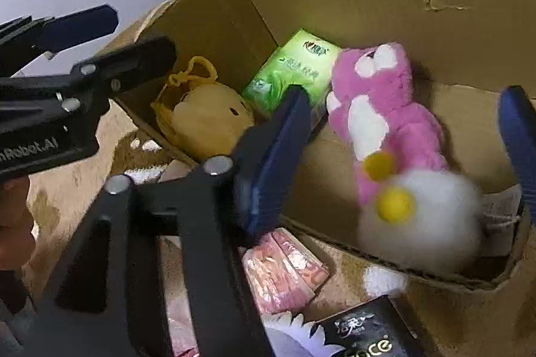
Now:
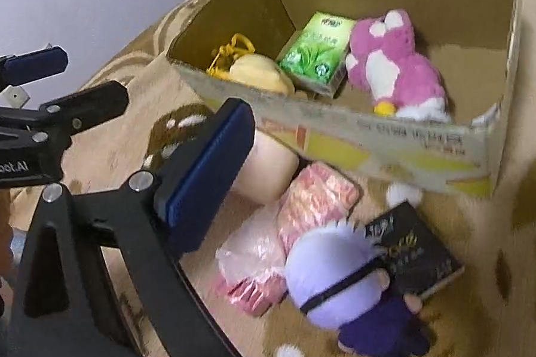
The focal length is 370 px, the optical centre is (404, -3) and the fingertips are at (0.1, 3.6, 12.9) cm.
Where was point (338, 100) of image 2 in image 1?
[314, 145]
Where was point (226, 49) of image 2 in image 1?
[178, 77]
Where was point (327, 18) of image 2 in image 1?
[311, 42]
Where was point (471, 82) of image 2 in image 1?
[484, 139]
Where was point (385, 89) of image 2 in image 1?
[369, 148]
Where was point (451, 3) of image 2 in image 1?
[465, 35]
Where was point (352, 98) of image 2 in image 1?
[331, 148]
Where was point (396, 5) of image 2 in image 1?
[392, 36]
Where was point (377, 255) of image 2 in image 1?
out of view
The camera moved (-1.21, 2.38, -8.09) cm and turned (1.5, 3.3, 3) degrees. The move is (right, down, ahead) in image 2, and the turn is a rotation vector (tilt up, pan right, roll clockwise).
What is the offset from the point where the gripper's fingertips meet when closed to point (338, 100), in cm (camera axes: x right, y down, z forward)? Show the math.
In image 1: (314, 145)
Lens distortion: too large to triangulate
Depth ~ 31.6 cm
Right of the camera ~ -5.9 cm
Down from the camera ~ 9.2 cm
Offset = (right, down, depth) - fingertips = (-5.9, 9.2, 31.6) - (0.1, 3.6, 12.9) = (-6.0, 5.6, 18.7) cm
Between the fingers? no
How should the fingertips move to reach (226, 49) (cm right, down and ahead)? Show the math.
In image 1: (178, 77)
Lens distortion: too large to triangulate
Depth ~ 27.8 cm
Right of the camera ~ -14.7 cm
Down from the camera ~ 4.3 cm
Offset = (right, down, depth) - fingertips = (-14.7, 4.3, 27.8) - (0.1, 3.6, 12.9) = (-14.8, 0.7, 14.9) cm
Between the fingers? no
